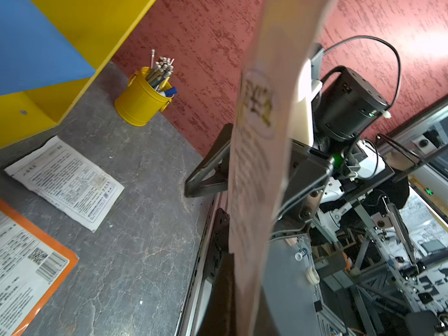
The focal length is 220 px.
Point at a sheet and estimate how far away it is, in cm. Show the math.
Position in the image: (55, 172)
Edges: (49, 201), (82, 155)
Apparent size = sqrt((82 - 49)**2 + (201 - 155)**2) = 57 px
Physical size ~ 9.3 cm
Distance = focal length * physical size / apparent size = 220 * 9.3 / 57 = 35.9 cm
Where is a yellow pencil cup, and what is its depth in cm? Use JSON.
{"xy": [140, 101], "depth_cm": 53.6}
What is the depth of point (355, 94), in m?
0.231
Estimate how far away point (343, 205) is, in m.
0.541
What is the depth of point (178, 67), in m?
0.712
